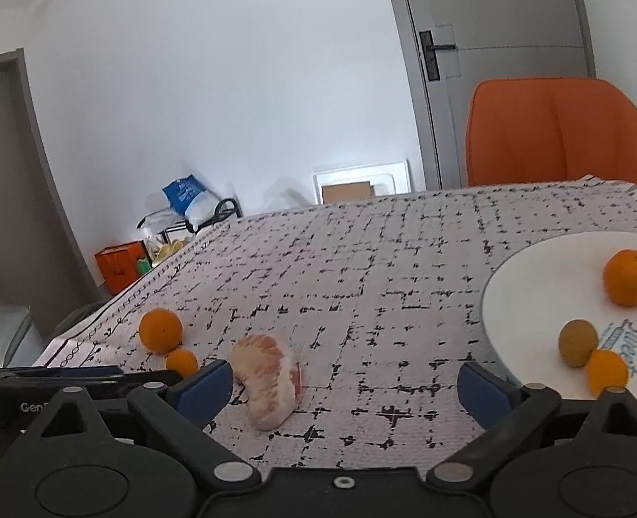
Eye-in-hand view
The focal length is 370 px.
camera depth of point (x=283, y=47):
62.8 inches
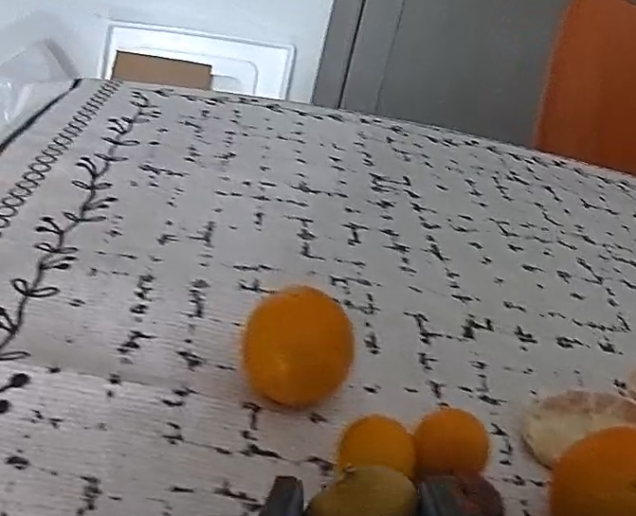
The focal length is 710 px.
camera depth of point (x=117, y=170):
14.4 inches
